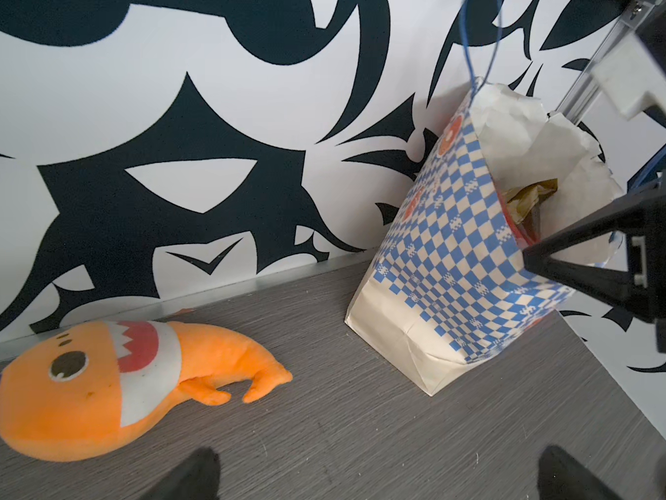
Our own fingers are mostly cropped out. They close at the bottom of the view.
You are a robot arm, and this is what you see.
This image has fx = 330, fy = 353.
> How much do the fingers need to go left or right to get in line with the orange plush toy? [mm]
212 mm to the left
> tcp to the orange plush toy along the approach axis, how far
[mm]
about 130 mm
